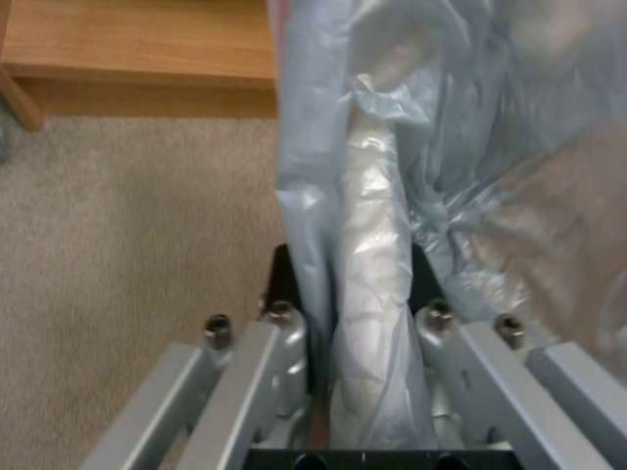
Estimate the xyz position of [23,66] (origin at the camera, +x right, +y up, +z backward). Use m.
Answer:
(-0.251, 0.108, -0.271)

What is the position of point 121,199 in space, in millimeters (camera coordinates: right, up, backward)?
(-194, 27, -318)

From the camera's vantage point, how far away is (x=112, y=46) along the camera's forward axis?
293 millimetres

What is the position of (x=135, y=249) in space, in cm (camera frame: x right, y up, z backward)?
(-17.5, -1.1, -30.9)

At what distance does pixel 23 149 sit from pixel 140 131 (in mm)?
104

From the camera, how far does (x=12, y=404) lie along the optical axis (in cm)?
25.2

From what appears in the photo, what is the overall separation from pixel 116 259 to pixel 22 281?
0.242 ft

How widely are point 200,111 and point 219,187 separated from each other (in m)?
0.07

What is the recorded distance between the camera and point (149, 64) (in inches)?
11.80

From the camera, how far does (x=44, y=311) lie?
10.85 inches

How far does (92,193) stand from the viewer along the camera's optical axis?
1.024 ft

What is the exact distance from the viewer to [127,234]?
31.0cm

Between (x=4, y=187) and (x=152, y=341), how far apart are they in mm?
176

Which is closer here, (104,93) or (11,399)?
(11,399)

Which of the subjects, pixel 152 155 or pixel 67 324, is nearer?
pixel 67 324

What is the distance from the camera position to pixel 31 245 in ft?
0.94

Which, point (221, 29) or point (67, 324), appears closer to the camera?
point (67, 324)

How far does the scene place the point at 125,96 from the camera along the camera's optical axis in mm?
325

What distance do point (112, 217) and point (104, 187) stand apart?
0.03 m

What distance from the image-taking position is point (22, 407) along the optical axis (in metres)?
0.25

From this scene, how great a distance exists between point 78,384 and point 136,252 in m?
0.10
